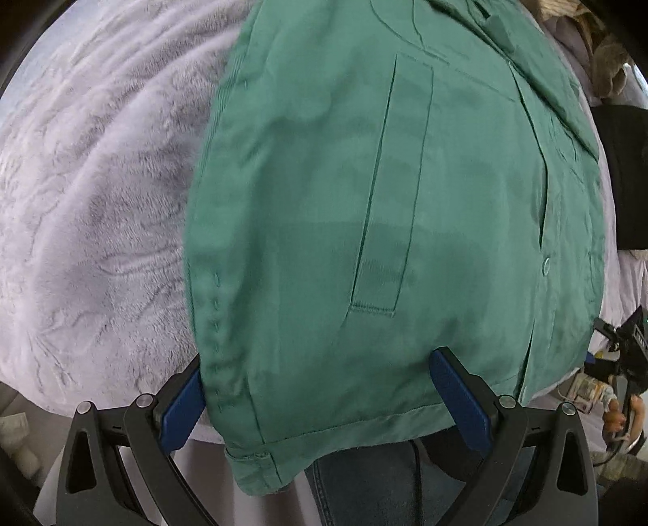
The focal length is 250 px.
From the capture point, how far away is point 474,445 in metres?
0.06
